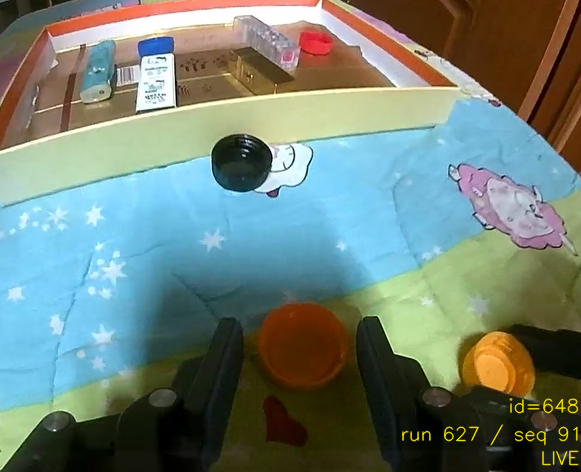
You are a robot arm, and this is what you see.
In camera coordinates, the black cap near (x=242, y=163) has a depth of 0.17 m.
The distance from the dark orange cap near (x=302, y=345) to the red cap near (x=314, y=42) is 0.26 m.
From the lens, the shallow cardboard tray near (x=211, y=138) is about 0.18 m away.
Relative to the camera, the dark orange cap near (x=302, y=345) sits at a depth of 0.12 m.
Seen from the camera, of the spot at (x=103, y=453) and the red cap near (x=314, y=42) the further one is the red cap near (x=314, y=42).
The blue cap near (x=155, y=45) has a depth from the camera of 0.25 m.
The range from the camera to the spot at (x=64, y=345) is 0.11 m.
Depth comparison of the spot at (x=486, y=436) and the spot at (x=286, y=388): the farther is the spot at (x=286, y=388).
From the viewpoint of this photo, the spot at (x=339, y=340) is 0.12 m away.
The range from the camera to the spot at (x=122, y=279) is 0.14 m.
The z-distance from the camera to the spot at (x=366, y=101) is 0.20 m.
